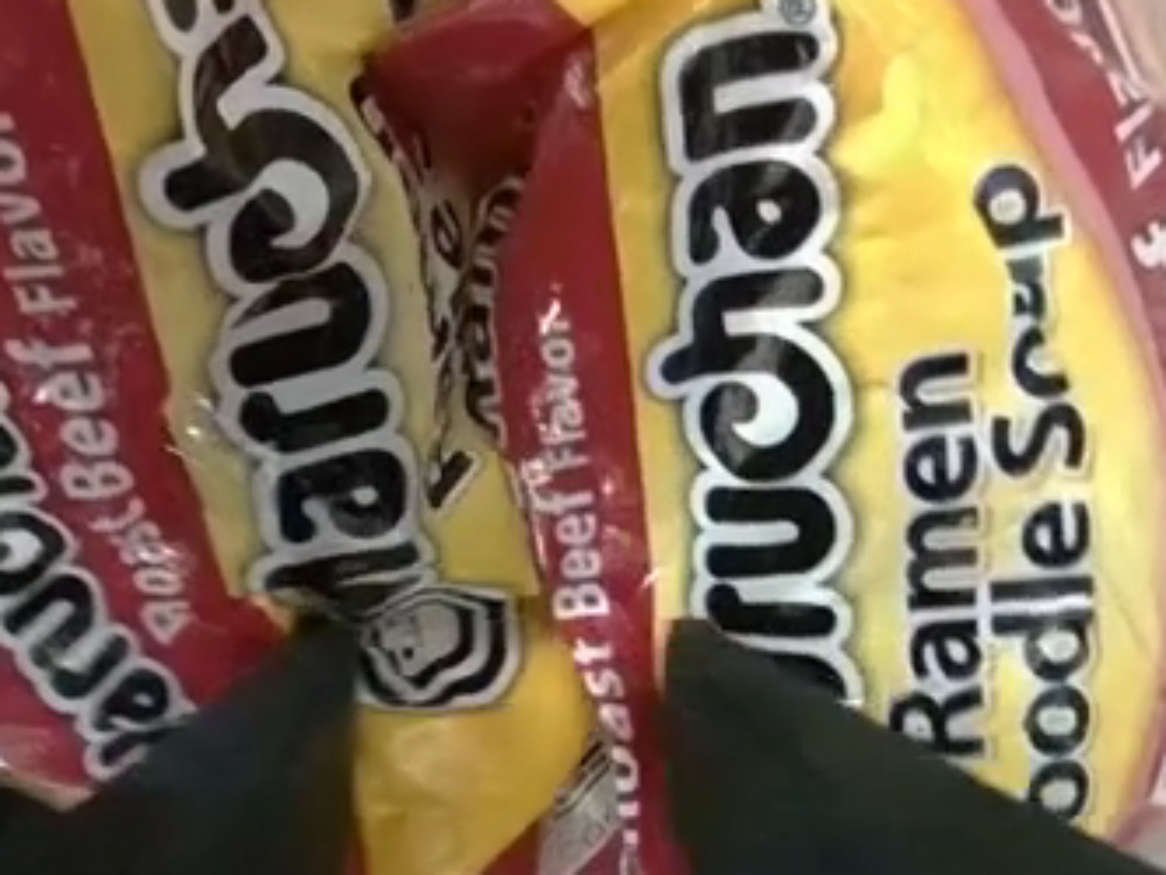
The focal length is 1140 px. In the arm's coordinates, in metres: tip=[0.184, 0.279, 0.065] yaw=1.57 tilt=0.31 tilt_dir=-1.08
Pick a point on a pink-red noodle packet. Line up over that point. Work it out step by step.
Pink-red noodle packet: at (831, 435)
Spot straight below the gripper: (525, 672)
Offset right in the image ≈ 0.024 m
Offset up in the image ≈ 0.027 m
Image right, in the arm's axes = (cos(yaw), sin(yaw)) = (cos(1.57), sin(1.57)) = (0.001, 1.000)
Image up, in the arm's axes = (-sin(yaw), cos(yaw)) = (-1.000, 0.001)
Move = offset right × image right + offset up × image up = 0.024 × (0.001, 1.000) + 0.027 × (-1.000, 0.001) = (-0.027, 0.024) m
Target = tip + move = (0.184, 0.279) + (-0.027, 0.024) = (0.157, 0.303) m
Distance to move = √((-0.027)² + 0.024²) = 0.036 m
Lined up before the move (within 0.02 m)? 0.036 ≥ 0.02, so no
